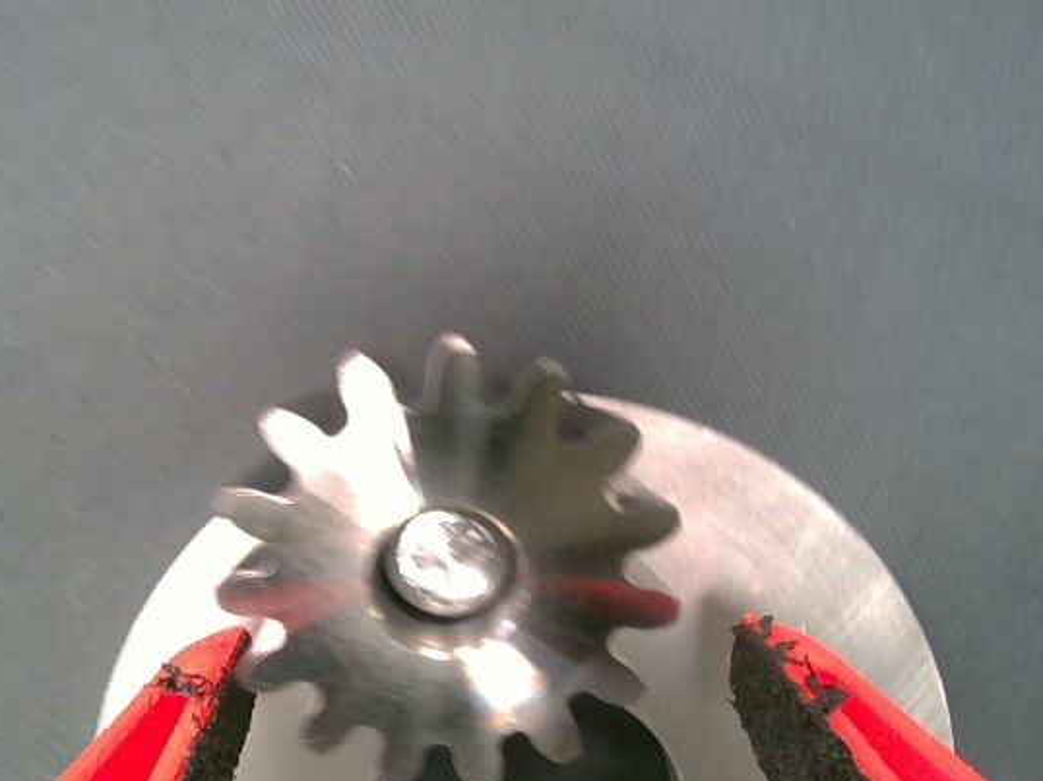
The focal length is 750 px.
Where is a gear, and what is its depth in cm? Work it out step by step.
Pixel: (437, 562)
Edge pixels: (245, 562), (625, 562)
Size in the image = 625 - 245 = 380 px
Physical size ≈ 4.2 cm
Distance from the camera = focal length · physical size / size in the image = 750 · 4.2 / 380 = 8.3 cm
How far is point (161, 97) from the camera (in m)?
0.114
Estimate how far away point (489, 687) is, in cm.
8.0
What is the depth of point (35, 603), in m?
0.121
